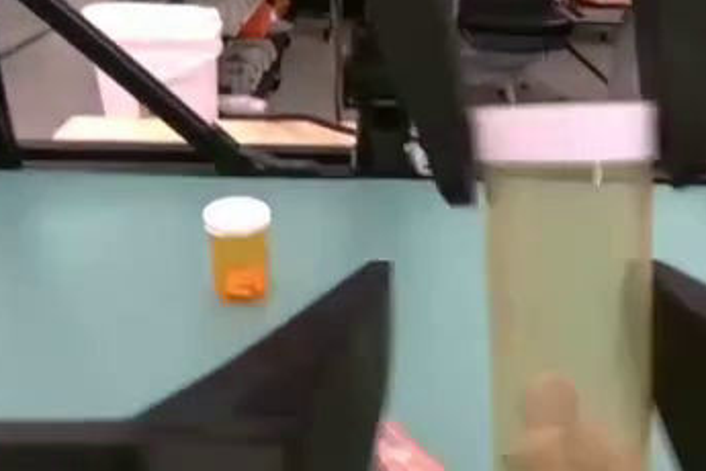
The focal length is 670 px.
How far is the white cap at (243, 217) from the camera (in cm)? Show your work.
Physical size ≈ 4.7 cm
Edge pixels: (203, 217), (271, 217)
Size in the image = 271 - 203 = 68 px
Depth = focal length · physical size / size in the image = 670 · 4.7 / 68 = 46.3 cm
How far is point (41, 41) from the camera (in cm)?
364.6
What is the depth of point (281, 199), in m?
0.621
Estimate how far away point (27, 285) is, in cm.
47.9
